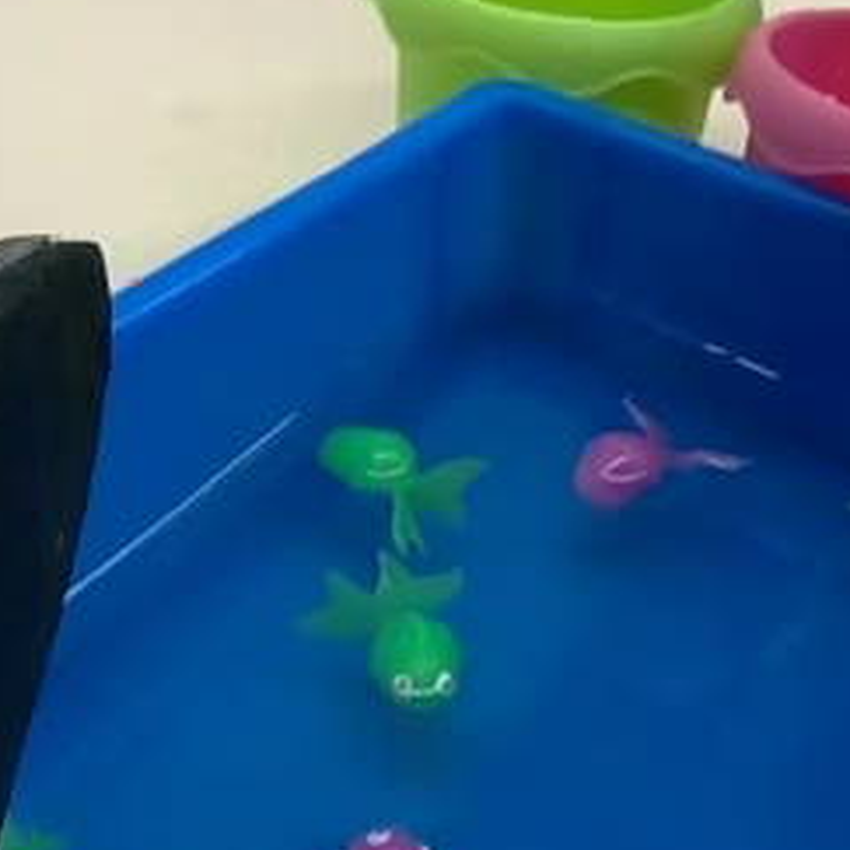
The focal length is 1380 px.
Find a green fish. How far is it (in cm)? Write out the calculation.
Location: (376, 463)
Opposite edges: (325, 469), (458, 512)
Size in pixels = √((458 - 325)² + (512 - 469)²) = 140 px
Real size ≈ 3.2 cm
Depth = focal length · real size / size in pixels = 1380 · 3.2 / 140 = 31.5 cm
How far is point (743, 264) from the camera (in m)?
0.331
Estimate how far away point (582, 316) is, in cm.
36.2
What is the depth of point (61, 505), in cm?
8.6
